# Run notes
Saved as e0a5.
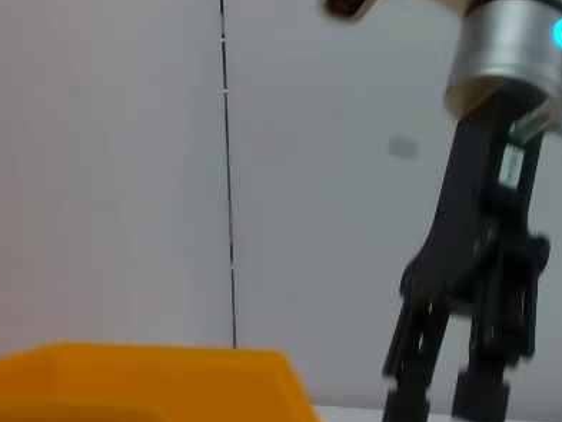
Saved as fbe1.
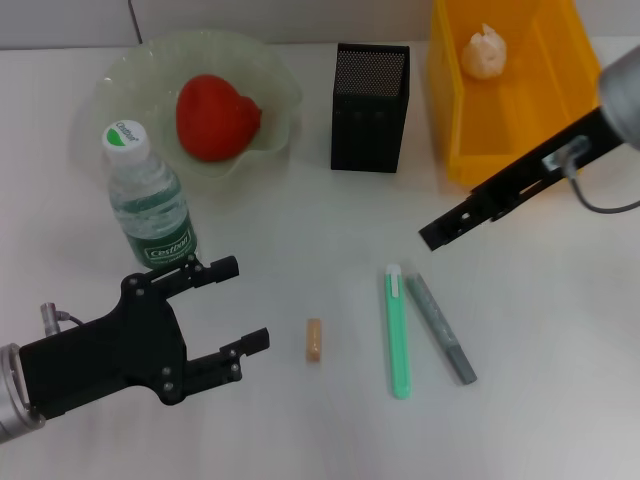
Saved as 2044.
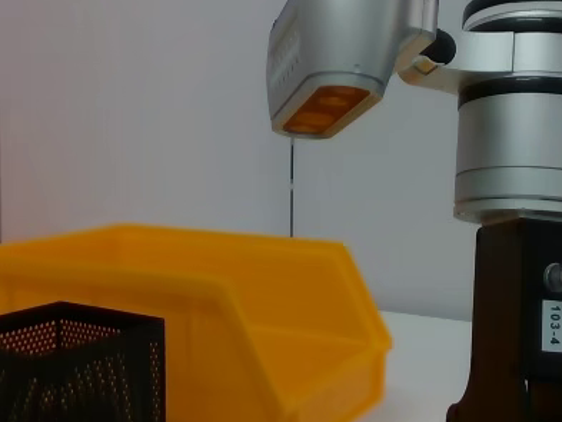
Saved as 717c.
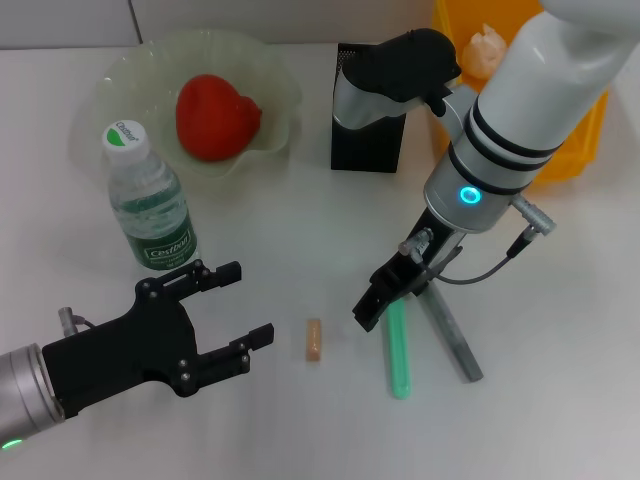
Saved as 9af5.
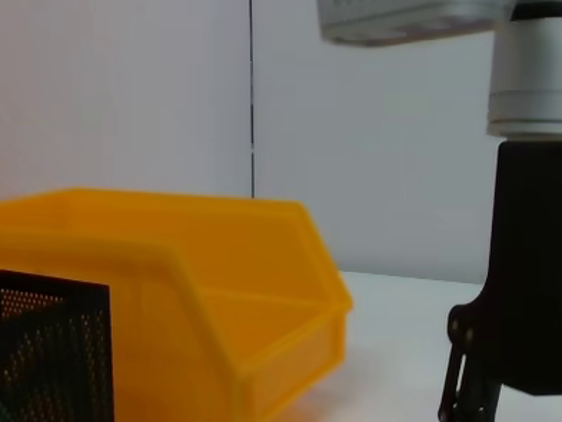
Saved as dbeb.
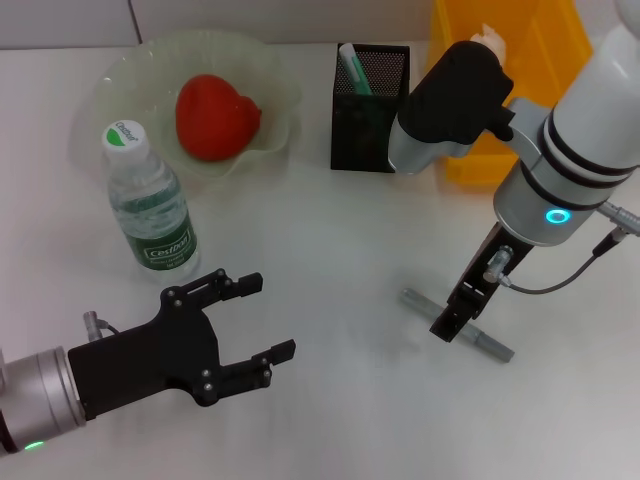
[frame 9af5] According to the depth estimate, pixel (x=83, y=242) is 439mm from the camera.
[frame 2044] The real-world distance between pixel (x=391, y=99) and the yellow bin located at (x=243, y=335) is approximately 501mm.
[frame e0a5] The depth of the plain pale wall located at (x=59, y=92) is 711mm.
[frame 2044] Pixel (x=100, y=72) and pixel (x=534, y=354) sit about 451mm from each other.
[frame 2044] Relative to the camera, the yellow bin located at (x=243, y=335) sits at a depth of 431mm.
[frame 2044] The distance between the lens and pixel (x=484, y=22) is 332mm.
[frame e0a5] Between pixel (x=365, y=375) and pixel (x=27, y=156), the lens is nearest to pixel (x=27, y=156).
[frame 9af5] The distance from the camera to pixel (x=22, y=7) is 623mm.
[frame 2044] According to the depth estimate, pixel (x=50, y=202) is 635mm from the camera.
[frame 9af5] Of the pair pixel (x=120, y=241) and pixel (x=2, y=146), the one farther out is pixel (x=2, y=146).
